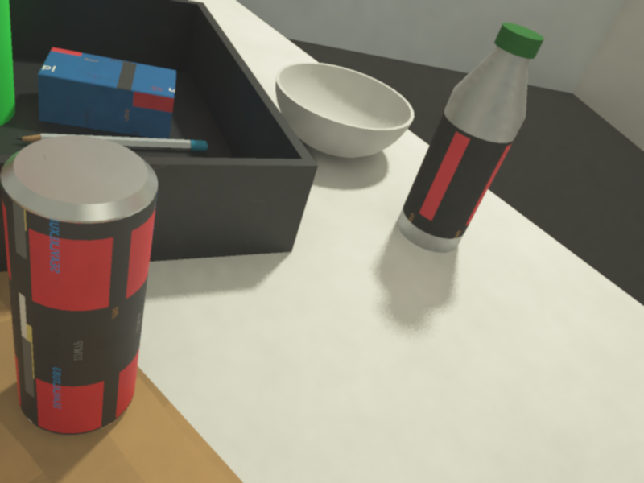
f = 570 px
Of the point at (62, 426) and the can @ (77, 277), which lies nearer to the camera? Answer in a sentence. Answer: The can @ (77, 277) is the nearer one.
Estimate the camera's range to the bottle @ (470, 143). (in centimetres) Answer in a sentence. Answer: The bottle @ (470, 143) sits about 41 centimeters away.
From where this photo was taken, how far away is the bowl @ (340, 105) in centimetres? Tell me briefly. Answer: Roughly 61 centimeters from the viewpoint.
